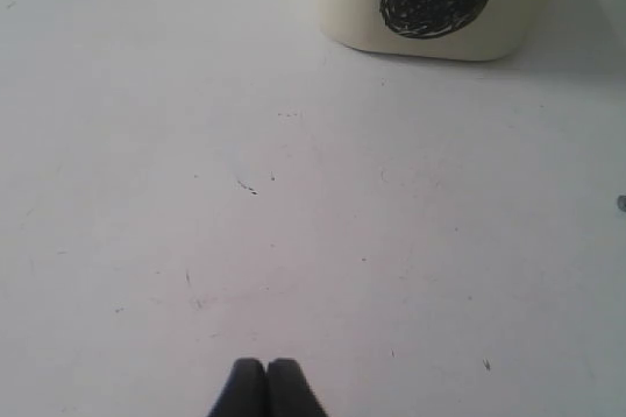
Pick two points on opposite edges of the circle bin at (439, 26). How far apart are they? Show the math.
Actual size ~ 13.7 cm
Opposite edges: (322, 27), (528, 27)
Size in pixels = 528 - 322 = 206 px
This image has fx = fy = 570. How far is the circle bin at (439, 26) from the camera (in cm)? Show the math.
Depth = focal length * actual size / size in pixels = 570 * 13.7 / 206 = 37.9 cm
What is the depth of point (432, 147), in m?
0.34
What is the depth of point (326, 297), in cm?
26.6
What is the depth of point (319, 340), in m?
0.25
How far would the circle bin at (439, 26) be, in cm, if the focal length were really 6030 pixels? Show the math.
Depth = focal length * actual size / size in pixels = 6030 * 13.7 / 206 = 401.0 cm
